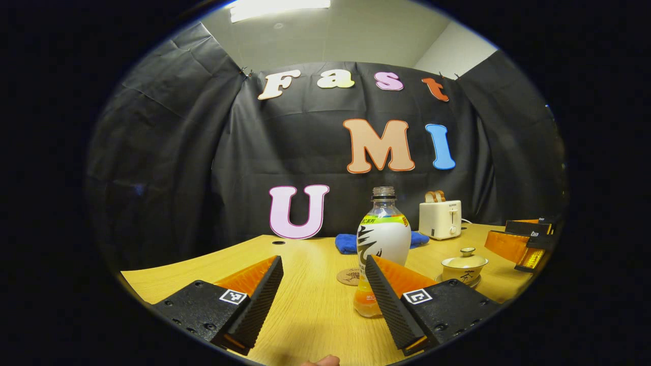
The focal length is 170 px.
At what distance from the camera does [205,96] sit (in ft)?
1.99

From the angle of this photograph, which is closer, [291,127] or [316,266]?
[316,266]

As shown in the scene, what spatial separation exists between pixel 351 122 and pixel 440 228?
659mm

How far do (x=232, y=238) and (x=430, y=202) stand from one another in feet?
3.12

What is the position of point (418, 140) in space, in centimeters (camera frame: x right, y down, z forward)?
(49.4, -27.4, 71.1)

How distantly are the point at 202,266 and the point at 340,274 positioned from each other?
1.137 feet

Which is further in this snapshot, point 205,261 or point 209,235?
point 209,235

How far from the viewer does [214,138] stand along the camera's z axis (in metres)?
0.71

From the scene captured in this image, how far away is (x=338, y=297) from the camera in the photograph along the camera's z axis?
0.21 metres

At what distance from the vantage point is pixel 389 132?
71.0cm

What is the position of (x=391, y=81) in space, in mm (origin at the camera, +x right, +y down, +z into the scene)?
(426, -756, 755)

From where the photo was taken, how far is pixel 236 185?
0.76m

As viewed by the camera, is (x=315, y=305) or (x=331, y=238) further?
(x=331, y=238)

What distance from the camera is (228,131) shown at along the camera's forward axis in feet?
2.44

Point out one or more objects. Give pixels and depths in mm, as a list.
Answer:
- coaster (348, 276): 293 mm

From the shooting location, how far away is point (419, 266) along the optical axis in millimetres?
287

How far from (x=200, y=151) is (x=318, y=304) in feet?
2.88

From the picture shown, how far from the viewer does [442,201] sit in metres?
0.52
